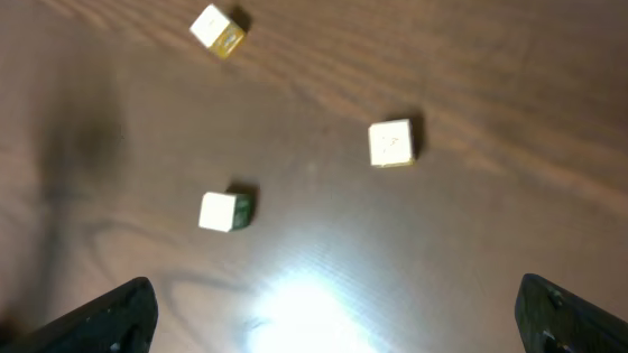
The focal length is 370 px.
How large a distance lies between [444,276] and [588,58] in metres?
0.198

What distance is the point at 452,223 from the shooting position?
28.6 centimetres

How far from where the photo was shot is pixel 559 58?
0.269m

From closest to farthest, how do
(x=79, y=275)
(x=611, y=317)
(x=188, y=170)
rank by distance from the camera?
(x=611, y=317)
(x=188, y=170)
(x=79, y=275)

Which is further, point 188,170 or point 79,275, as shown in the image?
point 79,275

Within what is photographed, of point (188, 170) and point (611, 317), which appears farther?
point (188, 170)

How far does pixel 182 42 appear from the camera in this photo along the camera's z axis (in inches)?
15.05

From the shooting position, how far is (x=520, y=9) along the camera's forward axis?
10.99 inches

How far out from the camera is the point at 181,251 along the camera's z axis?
1.203 ft

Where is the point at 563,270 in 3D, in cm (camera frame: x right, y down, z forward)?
(18.4, 6.9, 25.9)

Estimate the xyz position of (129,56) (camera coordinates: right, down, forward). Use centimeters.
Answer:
(-20.2, -13.2, 40.4)

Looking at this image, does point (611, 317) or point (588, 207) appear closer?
point (611, 317)

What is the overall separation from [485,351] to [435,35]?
10.08 inches

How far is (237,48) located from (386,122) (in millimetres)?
176

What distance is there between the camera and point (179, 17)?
0.385 meters

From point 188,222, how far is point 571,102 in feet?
1.144

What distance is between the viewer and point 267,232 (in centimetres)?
33.7

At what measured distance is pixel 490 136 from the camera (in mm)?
281

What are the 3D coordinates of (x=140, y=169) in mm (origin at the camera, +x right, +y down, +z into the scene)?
(-182, -7, 389)

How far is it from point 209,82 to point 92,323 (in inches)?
12.83

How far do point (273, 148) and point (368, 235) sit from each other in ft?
0.389

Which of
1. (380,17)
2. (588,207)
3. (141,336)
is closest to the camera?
(141,336)

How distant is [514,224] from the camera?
0.272 m
